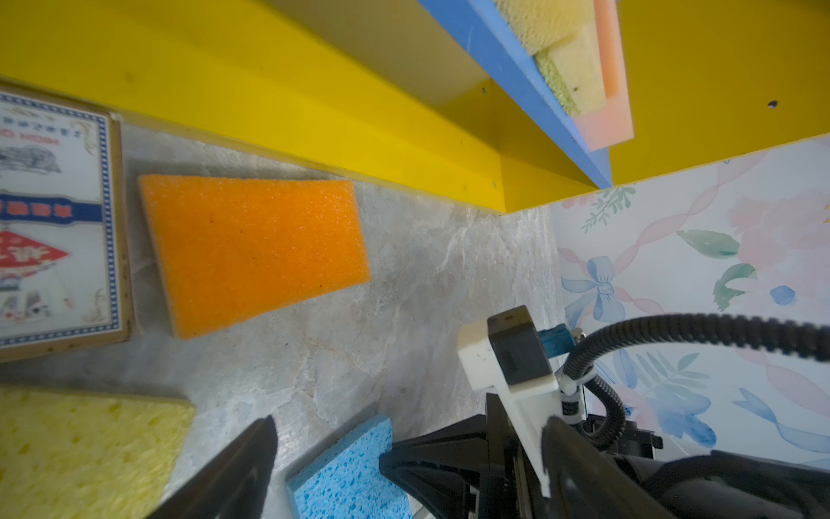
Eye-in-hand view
### If tape were laid horizontally from the left edge of the picture, which would it reach only using more tape, the pale yellow sponge at [90, 449] or the orange sponge at [257, 244]?
the orange sponge

### A robot reported the pale yellow sponge at [90, 449] as the more distant object compared with the orange sponge at [257, 244]. Was that report accurate?
no

### Shifting the gripper to the camera's right: is that moving closer to the pale yellow sponge at [90, 449]?
no

### At a constant speed, which of the orange sponge at [257, 244] or the pale yellow sponge at [90, 449] would the camera reach sooner if heading straight for it?
the pale yellow sponge

